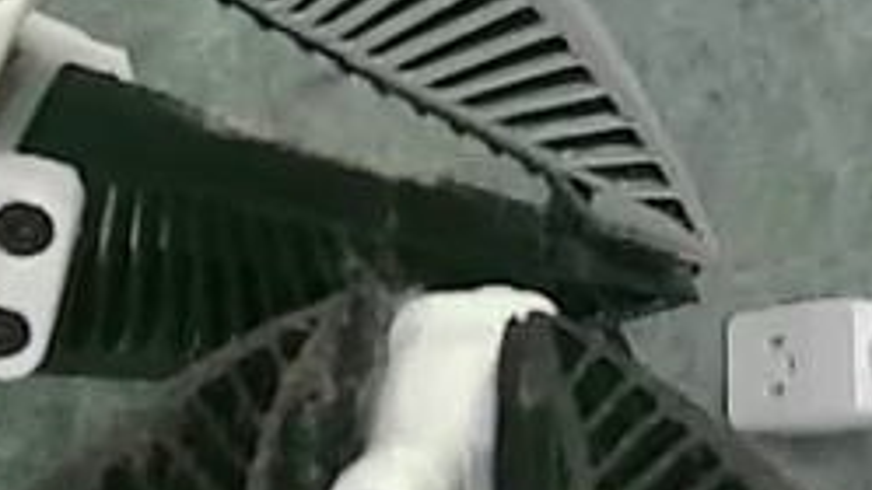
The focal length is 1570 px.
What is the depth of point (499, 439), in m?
0.120
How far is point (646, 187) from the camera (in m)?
0.158
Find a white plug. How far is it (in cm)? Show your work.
Position in the image: (817, 365)
Edge pixels: (828, 299), (828, 432)
Size in pixels = 432 − 299 = 133 px
Actual size ≈ 3.2 cm
Depth = focal length × actual size ÷ size in pixels = 1570 × 3.2 ÷ 133 = 37.8 cm
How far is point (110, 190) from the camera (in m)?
0.146
